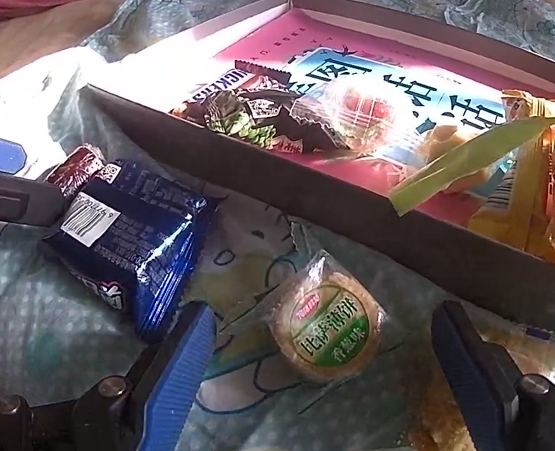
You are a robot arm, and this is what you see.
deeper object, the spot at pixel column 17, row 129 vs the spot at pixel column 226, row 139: spot at pixel column 17, row 129
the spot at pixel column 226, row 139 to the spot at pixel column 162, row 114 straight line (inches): 1.6
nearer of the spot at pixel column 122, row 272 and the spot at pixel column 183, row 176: spot at pixel column 122, row 272
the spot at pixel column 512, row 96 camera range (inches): 7.3
